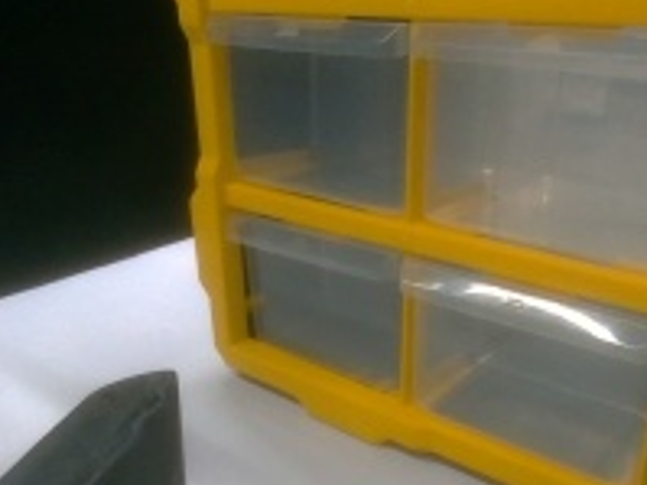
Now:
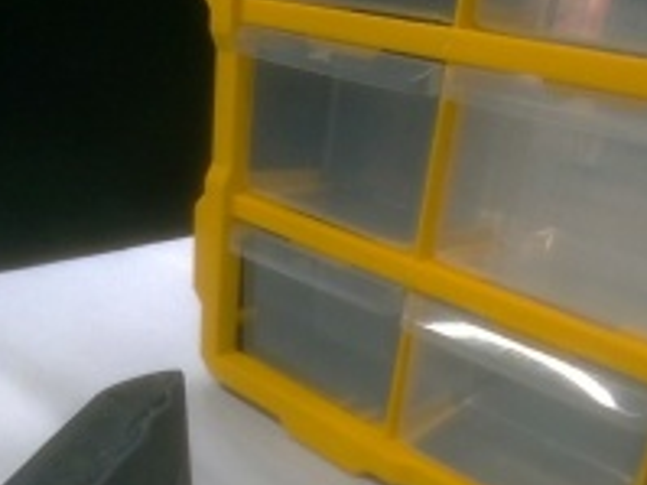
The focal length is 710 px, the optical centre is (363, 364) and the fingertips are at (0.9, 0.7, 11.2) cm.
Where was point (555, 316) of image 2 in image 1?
[549, 260]
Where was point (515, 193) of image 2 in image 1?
[501, 144]
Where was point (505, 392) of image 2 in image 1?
[519, 345]
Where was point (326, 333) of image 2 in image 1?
[333, 309]
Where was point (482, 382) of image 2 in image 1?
[495, 339]
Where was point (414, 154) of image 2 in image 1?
[393, 118]
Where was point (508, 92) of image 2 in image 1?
[474, 41]
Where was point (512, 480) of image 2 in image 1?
[531, 431]
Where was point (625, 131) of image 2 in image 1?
[597, 64]
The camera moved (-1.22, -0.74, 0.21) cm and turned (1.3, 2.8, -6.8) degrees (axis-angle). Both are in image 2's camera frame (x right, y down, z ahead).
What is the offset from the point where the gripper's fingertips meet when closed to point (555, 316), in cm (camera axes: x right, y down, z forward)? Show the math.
In image 1: (549, 260)
Lens distortion: small
Corrected for the turn = (549, 260) rotated by (-1.3, -2.8, 6.8) degrees = (522, 298)
Shift in x = 522 - 555 = -33 px
Pixels from centre = 522 - 363 = 159 px
Depth = (focal length * move right - pixels from centre * move ahead) / shift = (710 * (-1.22) - 159 * 0.21) / (-33) = (-866.2 - 33.39) / (-33) = -899.59 / (-33) = 27.3 cm
Right of the camera = (x - centre x) * depth / focal length = (555 - 363) * 27.3 / 710 = 7.4 cm
Down from the camera = (y - centre y) * depth / focal length = (316 - 364) * 27.3 / 710 = -1.8 cm
From the fingertips = (right, down, depth) - fingertips = (7.4, -1.8, 27.3) - (0.9, 0.7, 11.2) = (6.5, -2.5, 16.1) cm
Would the fingertips close on that exact spot? no
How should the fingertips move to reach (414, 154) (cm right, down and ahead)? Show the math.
In image 1: (393, 118)
Lens distortion: small
Corrected for the turn = (393, 118) rotated by (-1.3, -2.8, 6.8) degrees = (386, 139)
Shift in x = 386 - 414 = -28 px
Pixels from centre = 386 - 363 = 23 px
Depth = (focal length * move right - pixels from centre * move ahead) / shift = (710 * (-1.22) - 23 * 0.21) / (-28) = (-866.2 - 4.83) / (-28) = -871.03 / (-28) = 31.1 cm
Right of the camera = (x - centre x) * depth / focal length = (414 - 363) * 31.1 / 710 = 2.2 cm
Down from the camera = (y - centre y) * depth / focal length = (154 - 364) * 31.1 / 710 = -9.2 cm
From the fingertips = (right, down, depth) - fingertips = (2.2, -9.2, 31.1) - (0.9, 0.7, 11.2) = (1.3, -9.9, 19.9) cm
Would the fingertips close on that exact spot? no
